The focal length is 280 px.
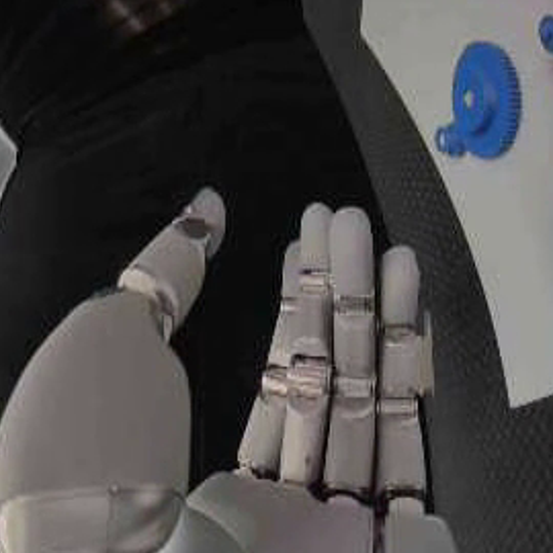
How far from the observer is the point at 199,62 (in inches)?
46.15

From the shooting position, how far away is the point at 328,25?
0.463 m

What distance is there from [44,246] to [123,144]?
20.06 inches

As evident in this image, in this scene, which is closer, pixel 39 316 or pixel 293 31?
pixel 39 316

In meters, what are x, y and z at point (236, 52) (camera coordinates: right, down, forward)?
(-0.152, -0.836, 1.161)

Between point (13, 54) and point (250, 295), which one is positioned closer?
point (250, 295)

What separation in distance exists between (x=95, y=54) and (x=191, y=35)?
0.476 metres

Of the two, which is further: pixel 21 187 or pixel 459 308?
pixel 21 187

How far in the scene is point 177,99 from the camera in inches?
43.51

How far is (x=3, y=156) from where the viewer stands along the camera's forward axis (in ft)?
3.793

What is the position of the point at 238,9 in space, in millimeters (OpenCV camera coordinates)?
(-122, -931, 1028)

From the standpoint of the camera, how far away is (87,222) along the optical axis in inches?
37.51

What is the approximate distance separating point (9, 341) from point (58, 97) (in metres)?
1.070

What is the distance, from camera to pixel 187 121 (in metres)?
1.047

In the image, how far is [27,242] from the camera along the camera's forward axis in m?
0.983

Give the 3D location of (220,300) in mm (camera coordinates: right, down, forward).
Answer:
(-141, 47, 698)

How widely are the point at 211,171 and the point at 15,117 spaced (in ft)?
4.553

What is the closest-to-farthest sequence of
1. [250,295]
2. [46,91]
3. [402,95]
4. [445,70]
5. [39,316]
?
[445,70]
[402,95]
[250,295]
[39,316]
[46,91]

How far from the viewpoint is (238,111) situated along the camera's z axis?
1027mm

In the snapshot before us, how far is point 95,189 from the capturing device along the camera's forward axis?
3.302 feet

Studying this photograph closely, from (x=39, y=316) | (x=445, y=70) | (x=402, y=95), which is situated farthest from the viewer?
(x=39, y=316)

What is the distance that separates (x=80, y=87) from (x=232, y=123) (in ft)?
2.987

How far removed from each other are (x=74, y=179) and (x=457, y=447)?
1455mm
